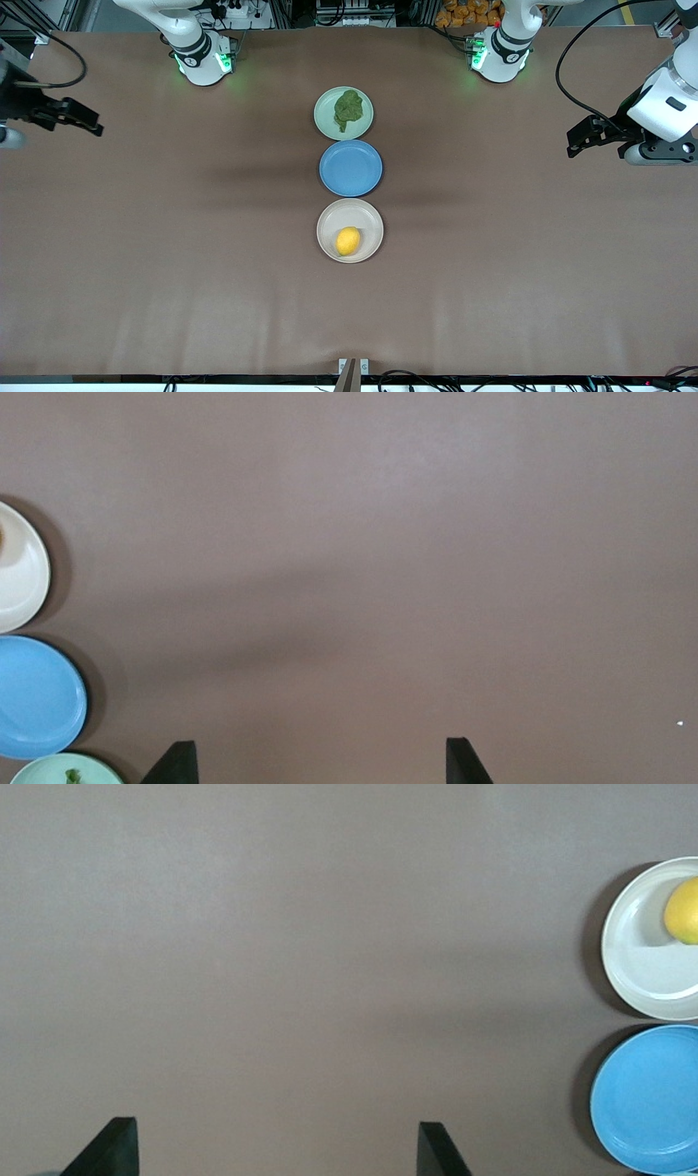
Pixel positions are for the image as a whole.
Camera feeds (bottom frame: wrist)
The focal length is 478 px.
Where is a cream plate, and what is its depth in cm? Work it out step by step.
Pixel: (642, 954)
Edges: (648, 869), (648, 1014)
Size in pixels = 1014 − 869 = 145 px
Physical size ≈ 17.4 cm
Distance = focal length × physical size / size in pixels = 478 × 17.4 / 145 = 57.4 cm
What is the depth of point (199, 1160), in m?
0.61
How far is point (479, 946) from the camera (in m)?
0.58
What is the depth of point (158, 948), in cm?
57.8
